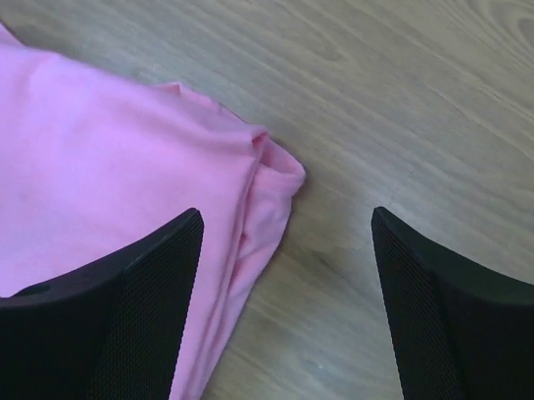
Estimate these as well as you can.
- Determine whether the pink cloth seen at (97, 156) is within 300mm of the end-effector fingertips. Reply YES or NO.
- YES
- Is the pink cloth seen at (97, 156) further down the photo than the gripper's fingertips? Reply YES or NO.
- NO
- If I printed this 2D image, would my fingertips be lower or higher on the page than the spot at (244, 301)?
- higher
